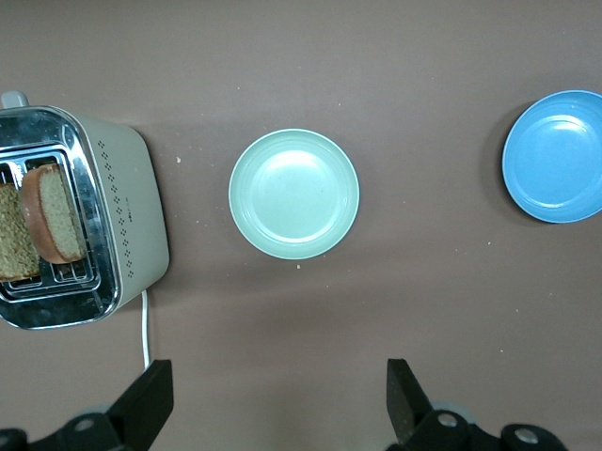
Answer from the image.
pixel column 293, row 38 depth from viewpoint: 0.543 meters
est. distance pixel column 238, row 343 to pixel column 293, row 38: 0.495 meters
pixel column 238, row 343 z-depth: 0.616 meters
nearer of pixel column 296, row 436 and pixel column 115, row 44: pixel column 115, row 44
estimated depth of pixel column 528, row 291: 0.605 meters
pixel column 460, row 14 distance from viewpoint: 0.539 meters
